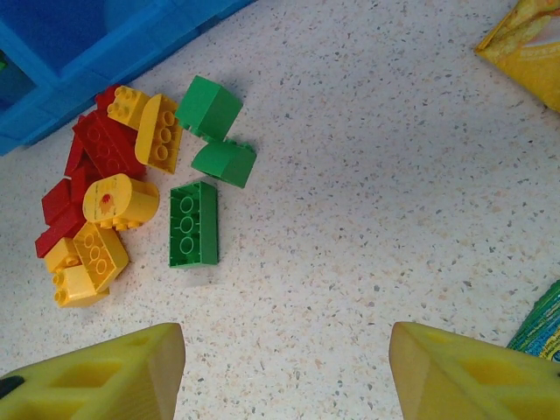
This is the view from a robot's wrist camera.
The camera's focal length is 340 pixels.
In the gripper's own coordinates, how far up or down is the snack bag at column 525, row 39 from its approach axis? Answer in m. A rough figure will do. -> 0.08 m up.
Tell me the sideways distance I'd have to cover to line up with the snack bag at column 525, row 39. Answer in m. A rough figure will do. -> 0.13 m right.
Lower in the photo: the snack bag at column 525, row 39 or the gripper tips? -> The gripper tips.
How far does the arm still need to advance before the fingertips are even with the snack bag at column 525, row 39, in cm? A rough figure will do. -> 14 cm.
